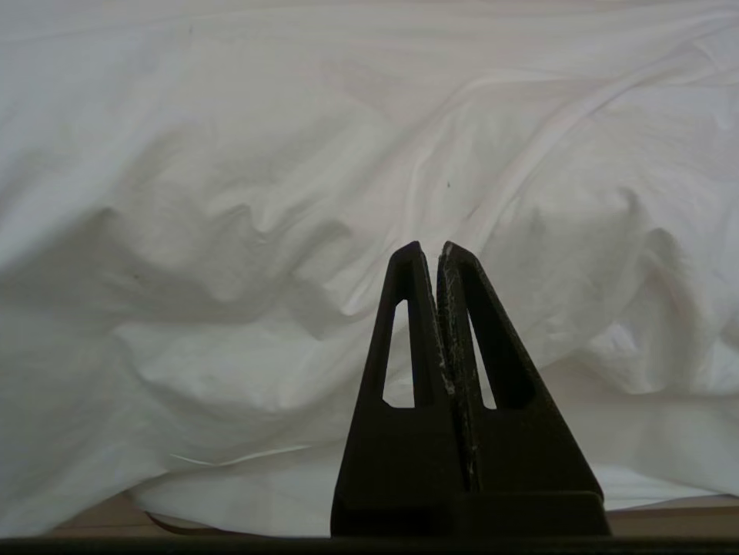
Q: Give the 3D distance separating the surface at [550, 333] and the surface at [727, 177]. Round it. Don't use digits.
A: fourteen centimetres
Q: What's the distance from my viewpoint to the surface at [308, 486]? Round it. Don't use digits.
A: thirty-nine centimetres
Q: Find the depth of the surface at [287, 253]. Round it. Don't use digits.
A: thirty-one centimetres
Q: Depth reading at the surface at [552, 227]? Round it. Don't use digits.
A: twenty-seven centimetres
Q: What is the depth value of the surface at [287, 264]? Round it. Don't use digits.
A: thirty-one centimetres
